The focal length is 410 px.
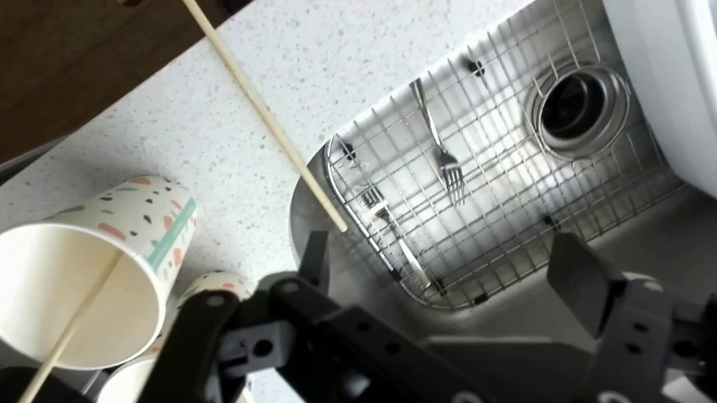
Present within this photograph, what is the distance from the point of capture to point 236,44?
269 mm

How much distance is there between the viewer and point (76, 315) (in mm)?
227

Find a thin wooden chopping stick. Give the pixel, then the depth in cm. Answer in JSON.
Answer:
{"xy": [269, 114], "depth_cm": 28.4}

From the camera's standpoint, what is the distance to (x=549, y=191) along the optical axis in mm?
586

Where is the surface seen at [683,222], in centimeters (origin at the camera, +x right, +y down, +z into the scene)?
(43.4, 2.6, 55.4)

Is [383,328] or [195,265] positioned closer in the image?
[383,328]

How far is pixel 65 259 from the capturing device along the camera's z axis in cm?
22.8

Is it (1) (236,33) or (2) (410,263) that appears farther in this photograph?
(2) (410,263)

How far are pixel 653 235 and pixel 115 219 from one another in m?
0.64

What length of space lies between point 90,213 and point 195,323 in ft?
0.49

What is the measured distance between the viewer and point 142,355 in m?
0.23

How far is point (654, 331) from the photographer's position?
9.1 cm

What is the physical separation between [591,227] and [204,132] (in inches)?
21.97

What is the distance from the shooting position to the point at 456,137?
21.42 inches

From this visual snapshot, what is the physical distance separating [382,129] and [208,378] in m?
0.47

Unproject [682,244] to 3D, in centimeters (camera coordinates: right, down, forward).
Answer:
(41.4, 5.3, 53.1)

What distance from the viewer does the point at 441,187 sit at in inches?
22.25

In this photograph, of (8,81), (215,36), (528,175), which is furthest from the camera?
(8,81)
